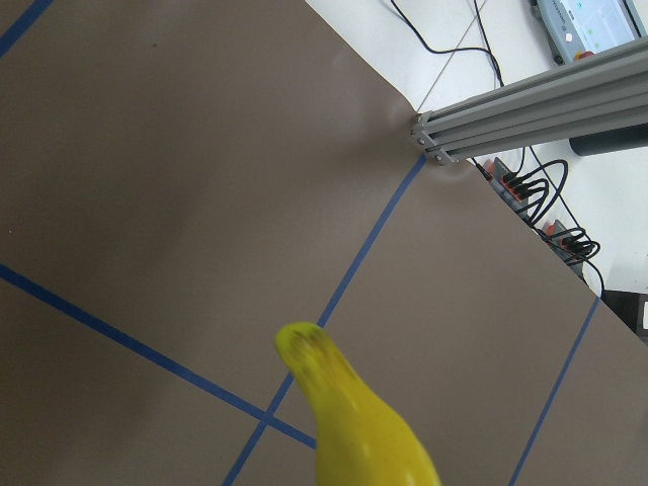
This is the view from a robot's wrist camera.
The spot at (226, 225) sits 19.1 in from the camera.
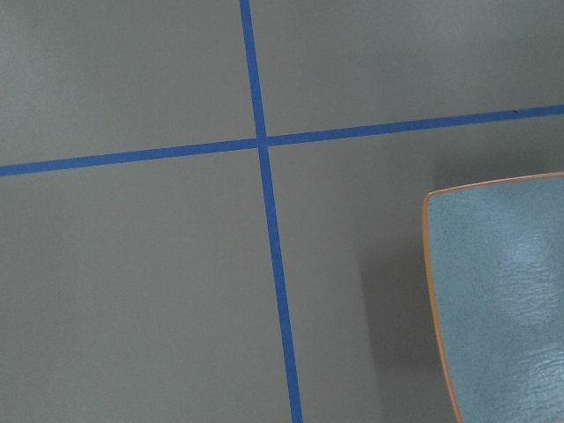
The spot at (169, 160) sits 15.9 in from the camera.
